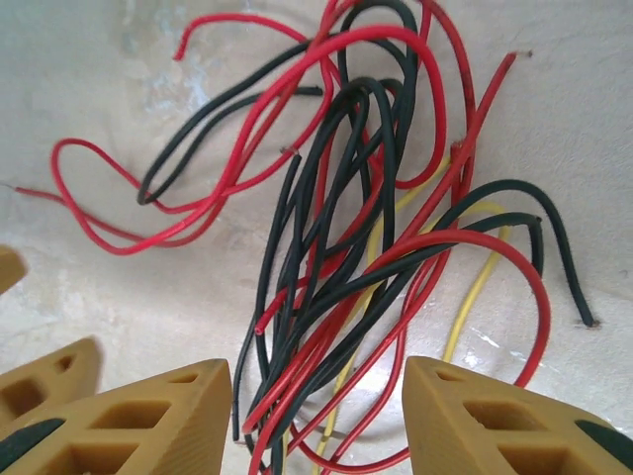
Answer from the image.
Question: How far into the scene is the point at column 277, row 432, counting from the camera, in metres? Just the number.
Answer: 0.121

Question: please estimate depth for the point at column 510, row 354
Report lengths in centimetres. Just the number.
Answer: 14.2

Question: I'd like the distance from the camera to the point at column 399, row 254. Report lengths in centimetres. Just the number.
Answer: 9.8

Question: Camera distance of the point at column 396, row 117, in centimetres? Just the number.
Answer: 11.9

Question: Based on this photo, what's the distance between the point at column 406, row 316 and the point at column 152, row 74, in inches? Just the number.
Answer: 6.5

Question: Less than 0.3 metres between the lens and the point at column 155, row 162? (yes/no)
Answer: yes

